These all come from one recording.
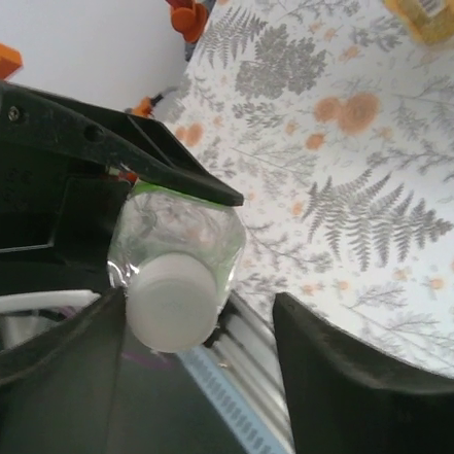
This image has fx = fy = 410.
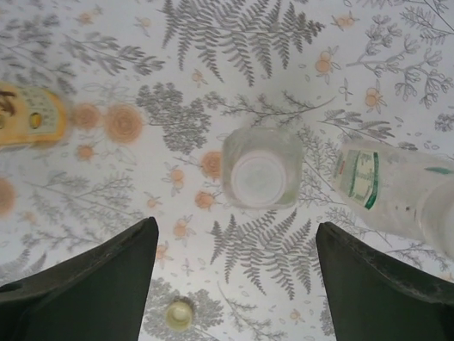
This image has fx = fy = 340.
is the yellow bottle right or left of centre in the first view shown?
right

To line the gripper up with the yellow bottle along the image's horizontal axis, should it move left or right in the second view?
left

